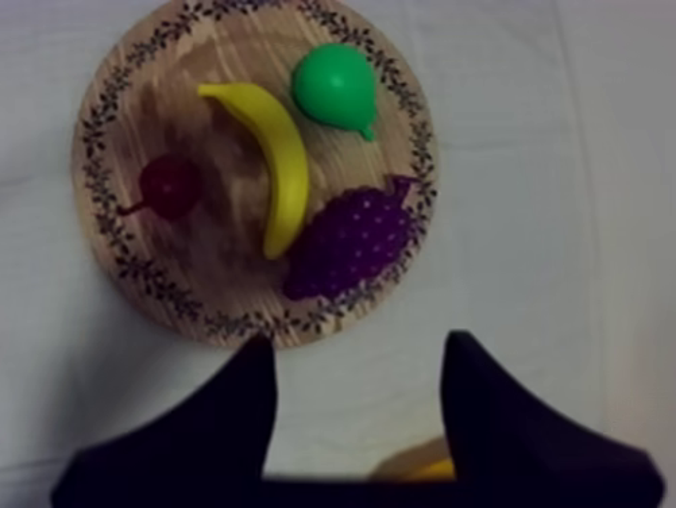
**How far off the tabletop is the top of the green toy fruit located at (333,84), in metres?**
About 0.053 metres.

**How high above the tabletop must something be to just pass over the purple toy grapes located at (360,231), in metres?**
About 0.054 metres.

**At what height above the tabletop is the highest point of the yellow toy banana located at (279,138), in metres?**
About 0.034 metres.

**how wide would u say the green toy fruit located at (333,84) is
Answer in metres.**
About 0.064 metres.

